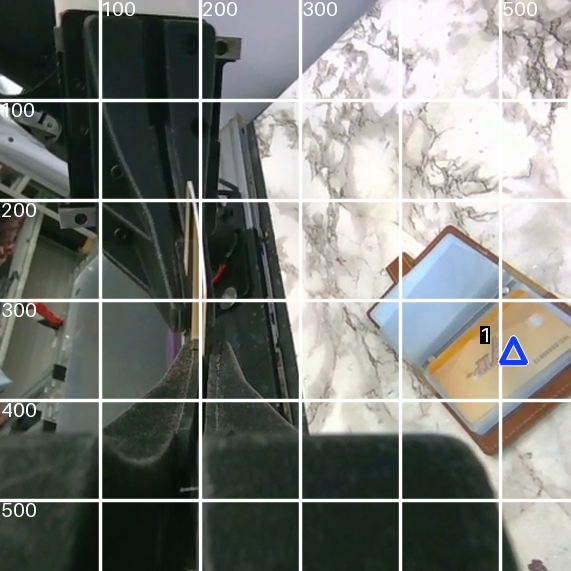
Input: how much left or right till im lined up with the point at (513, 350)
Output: 19.3 centimeters to the right
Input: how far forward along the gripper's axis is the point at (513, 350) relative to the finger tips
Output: ~8.4 centimeters
